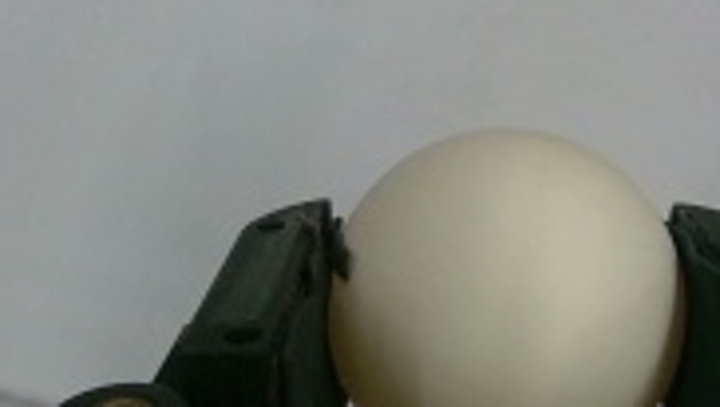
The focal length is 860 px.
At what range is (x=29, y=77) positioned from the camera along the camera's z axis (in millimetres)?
326

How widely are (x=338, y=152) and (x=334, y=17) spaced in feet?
0.179

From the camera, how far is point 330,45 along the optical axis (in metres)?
0.319

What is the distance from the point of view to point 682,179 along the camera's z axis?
288 mm

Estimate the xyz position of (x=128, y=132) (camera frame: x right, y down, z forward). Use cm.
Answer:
(-8.2, -2.5, 31.3)

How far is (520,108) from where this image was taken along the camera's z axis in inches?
11.90

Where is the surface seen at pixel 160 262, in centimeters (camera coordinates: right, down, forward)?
(-6.7, 2.0, 29.4)

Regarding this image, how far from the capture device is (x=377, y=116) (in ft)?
1.006

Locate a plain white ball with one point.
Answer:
[500,306]

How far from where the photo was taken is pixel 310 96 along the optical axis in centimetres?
31.2

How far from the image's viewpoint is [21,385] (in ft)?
0.930

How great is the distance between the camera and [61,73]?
32.5 centimetres

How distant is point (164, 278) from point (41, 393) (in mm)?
53

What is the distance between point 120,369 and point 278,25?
0.136 meters

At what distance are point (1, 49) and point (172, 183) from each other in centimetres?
8.9
